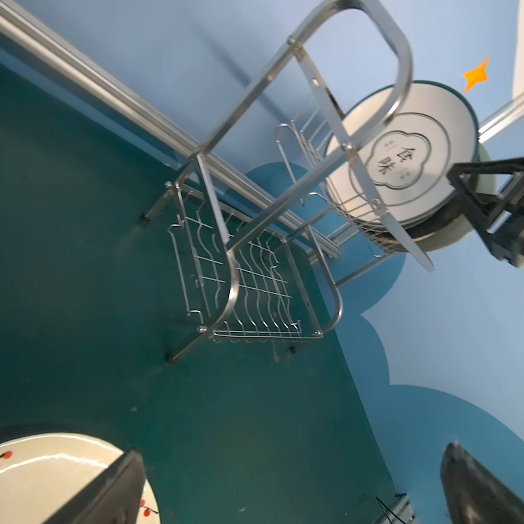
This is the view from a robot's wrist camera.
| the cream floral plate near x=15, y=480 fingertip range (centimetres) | 26.8 |
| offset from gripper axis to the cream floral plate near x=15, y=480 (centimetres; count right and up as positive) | -21.4, -13.9 |
